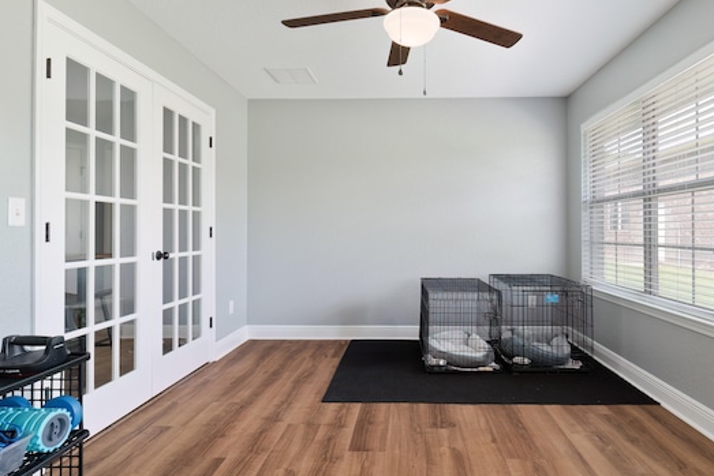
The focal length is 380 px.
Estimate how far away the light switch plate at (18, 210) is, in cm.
165.5
